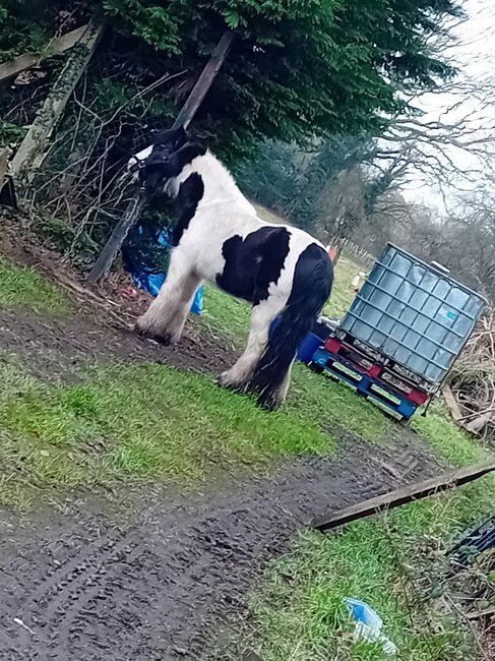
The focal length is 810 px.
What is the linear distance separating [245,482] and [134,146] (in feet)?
16.2

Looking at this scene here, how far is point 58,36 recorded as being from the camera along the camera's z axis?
851 cm

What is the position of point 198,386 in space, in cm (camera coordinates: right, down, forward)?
(-42, 49, 693)

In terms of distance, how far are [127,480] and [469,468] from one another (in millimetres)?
2534

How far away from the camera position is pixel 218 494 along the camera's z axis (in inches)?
201

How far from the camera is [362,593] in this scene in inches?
189

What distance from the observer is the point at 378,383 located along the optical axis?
37.8ft

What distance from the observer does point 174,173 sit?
27.5 ft

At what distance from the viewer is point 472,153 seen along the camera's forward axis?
24.8m

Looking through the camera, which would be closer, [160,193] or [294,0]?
[294,0]

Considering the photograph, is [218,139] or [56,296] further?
[218,139]

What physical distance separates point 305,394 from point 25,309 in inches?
158

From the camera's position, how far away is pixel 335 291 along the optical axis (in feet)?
78.5

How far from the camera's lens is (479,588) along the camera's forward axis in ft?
17.5

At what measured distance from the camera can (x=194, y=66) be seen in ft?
28.1

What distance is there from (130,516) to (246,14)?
5.52m

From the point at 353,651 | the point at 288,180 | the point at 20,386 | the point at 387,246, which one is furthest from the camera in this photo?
the point at 288,180

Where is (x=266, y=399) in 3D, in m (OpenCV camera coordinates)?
(0.18, 0.64, 7.50)

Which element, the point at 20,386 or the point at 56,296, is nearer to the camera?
the point at 20,386

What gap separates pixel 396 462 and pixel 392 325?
3.48 m

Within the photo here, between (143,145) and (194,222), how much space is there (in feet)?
5.13

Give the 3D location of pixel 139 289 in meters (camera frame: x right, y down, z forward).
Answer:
(-1.36, -0.52, 10.17)

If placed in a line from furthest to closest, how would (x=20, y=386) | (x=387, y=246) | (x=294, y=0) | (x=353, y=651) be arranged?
(x=387, y=246)
(x=294, y=0)
(x=20, y=386)
(x=353, y=651)
